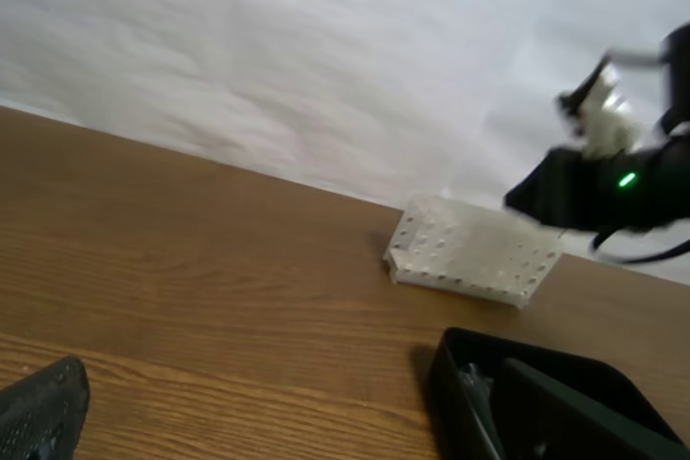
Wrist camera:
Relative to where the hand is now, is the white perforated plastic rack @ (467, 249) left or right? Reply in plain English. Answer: In the photo, the white perforated plastic rack @ (467, 249) is found to the right of the gripper.
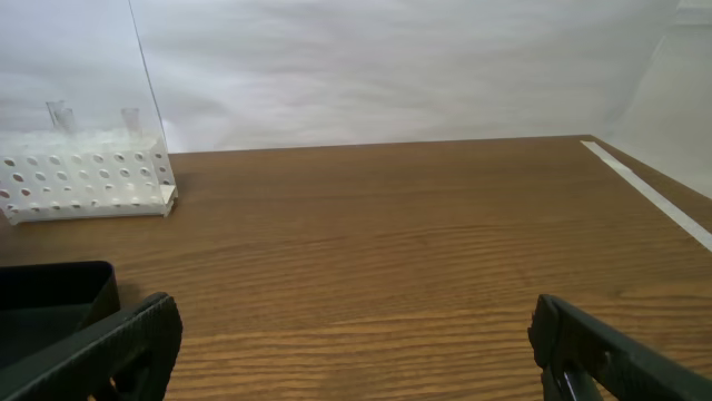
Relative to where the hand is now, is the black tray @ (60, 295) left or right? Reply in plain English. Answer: In the photo, the black tray @ (60, 295) is found to the left of the gripper.
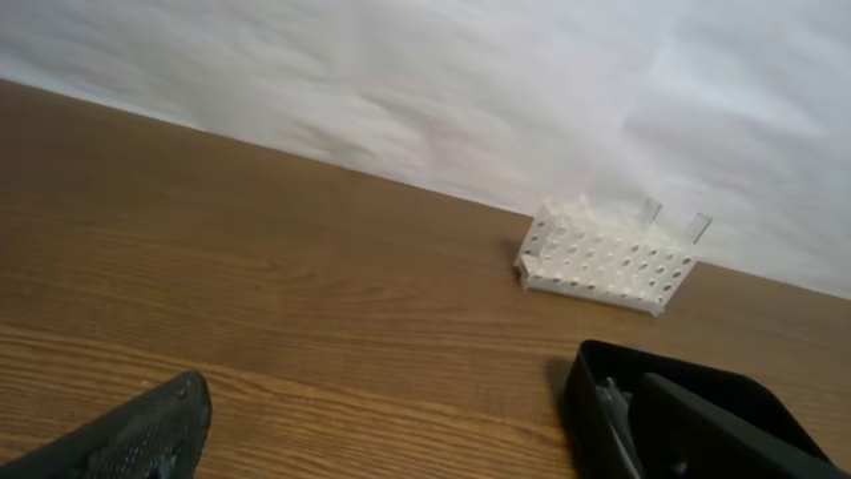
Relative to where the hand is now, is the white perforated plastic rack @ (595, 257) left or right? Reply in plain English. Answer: In the photo, the white perforated plastic rack @ (595, 257) is found to the right of the gripper.
